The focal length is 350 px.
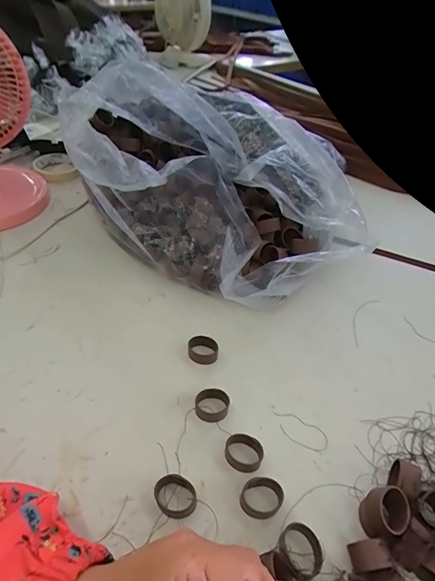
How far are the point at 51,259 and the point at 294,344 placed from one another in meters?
0.375

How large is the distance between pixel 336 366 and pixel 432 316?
16.9 centimetres

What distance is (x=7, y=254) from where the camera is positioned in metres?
0.510

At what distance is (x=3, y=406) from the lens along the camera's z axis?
35.0 cm

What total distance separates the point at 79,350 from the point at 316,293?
0.318 m

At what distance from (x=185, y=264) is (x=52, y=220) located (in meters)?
0.277

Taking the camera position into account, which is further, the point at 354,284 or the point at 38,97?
the point at 38,97

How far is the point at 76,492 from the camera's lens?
0.989 ft

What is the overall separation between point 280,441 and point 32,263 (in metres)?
0.416

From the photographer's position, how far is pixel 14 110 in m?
0.585

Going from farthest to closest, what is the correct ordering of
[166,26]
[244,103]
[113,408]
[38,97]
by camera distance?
[166,26] > [38,97] > [244,103] > [113,408]

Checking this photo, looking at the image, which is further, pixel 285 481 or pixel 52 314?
pixel 52 314

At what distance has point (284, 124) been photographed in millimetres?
529

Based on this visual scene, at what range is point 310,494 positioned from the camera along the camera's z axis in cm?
31.1

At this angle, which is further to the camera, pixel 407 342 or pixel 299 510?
pixel 407 342

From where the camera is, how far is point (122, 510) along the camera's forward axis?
0.293 m

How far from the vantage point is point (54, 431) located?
0.339 m

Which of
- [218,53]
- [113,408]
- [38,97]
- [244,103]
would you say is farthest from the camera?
[218,53]

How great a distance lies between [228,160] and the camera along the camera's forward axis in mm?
518

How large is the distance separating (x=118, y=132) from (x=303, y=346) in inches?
16.70

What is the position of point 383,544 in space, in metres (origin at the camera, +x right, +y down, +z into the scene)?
(0.126, 0.193, 0.263)

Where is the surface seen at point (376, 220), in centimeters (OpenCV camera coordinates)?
(30.4, -13.4, 66.1)

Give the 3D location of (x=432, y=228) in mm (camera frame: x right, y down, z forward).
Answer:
(394, -113, 633)
